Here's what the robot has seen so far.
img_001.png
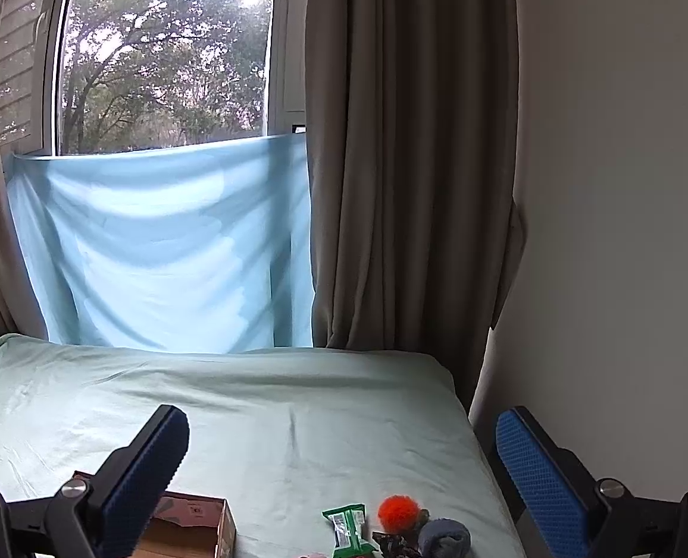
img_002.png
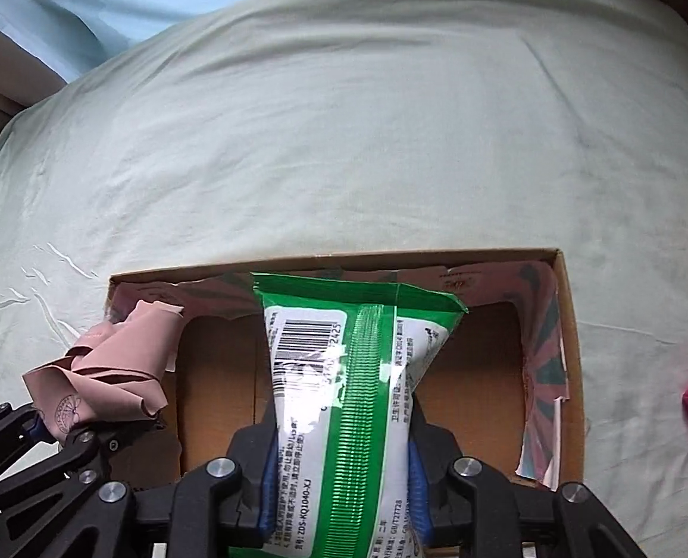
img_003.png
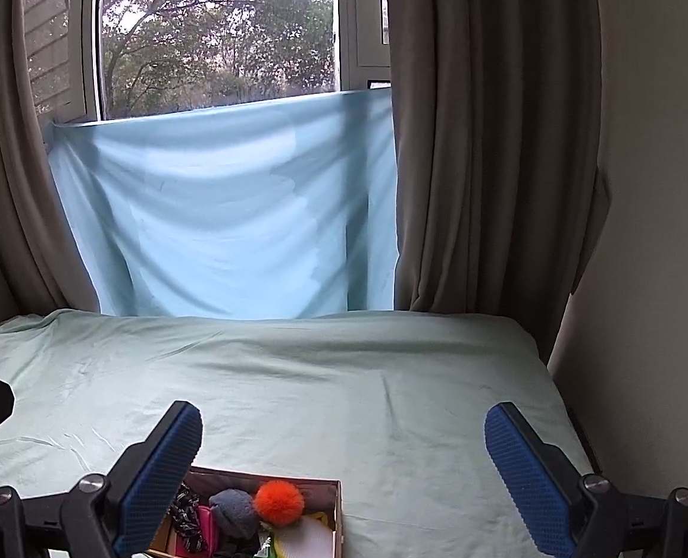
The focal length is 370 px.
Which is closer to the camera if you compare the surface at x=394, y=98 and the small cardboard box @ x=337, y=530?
The small cardboard box @ x=337, y=530 sits closer.
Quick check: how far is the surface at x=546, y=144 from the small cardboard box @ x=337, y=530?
It comes to 934 mm.
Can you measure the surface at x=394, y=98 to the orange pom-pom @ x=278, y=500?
~842 mm
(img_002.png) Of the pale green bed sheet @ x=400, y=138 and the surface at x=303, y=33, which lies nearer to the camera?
It looks like the pale green bed sheet @ x=400, y=138 is nearer.
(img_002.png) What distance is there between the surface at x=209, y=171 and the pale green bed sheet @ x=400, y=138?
~198 mm
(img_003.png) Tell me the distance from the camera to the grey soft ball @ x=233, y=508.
Depth: 439 mm.
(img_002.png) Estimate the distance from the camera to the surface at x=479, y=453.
229 mm.
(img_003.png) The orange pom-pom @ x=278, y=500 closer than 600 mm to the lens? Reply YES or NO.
YES
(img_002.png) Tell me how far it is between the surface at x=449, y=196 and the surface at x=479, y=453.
About 205 mm apart.
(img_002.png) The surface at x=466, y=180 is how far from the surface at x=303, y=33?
About 287 mm apart.
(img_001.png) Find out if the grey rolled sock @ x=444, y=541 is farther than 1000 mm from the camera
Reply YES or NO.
NO
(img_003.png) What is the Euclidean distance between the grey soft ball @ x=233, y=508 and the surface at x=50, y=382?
About 712 mm.
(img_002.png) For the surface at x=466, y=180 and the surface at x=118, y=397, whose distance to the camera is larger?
The more distant is the surface at x=466, y=180.
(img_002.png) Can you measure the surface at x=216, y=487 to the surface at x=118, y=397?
roughly 77 mm
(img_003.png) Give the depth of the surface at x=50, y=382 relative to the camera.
733 mm from the camera.
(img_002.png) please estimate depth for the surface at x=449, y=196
294 mm or so.
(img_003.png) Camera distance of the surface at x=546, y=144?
Around 780 mm.
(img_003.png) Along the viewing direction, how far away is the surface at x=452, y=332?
About 864 mm.
